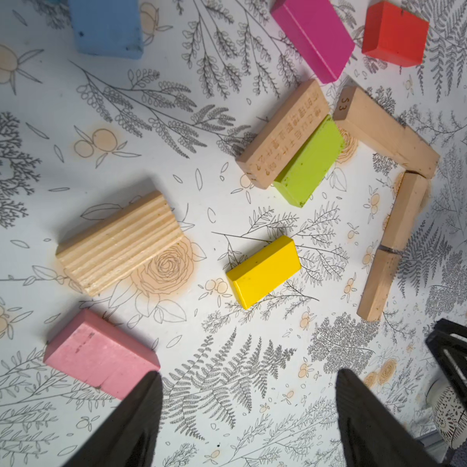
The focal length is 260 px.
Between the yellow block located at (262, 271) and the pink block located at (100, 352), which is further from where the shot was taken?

yellow block

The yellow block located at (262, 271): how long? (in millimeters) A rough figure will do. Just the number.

58

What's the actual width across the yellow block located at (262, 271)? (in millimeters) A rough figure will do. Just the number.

31

